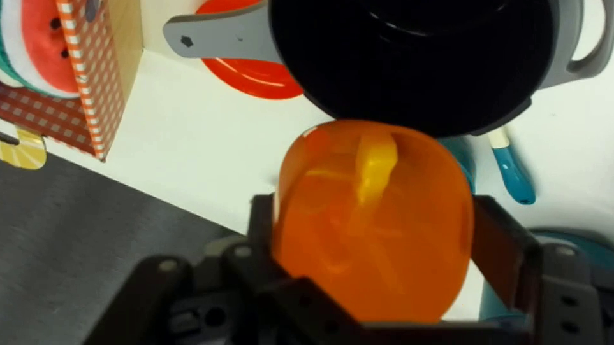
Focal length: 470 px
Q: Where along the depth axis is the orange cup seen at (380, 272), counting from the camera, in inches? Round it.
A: 7 inches
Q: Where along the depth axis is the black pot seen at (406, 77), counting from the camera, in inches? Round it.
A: 10 inches
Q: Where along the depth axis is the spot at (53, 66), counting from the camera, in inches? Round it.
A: 10 inches
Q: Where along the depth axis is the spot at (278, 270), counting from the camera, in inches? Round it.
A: 4 inches
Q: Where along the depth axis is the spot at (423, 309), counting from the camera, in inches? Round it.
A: 7 inches
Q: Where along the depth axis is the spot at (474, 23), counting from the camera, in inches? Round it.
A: 10 inches
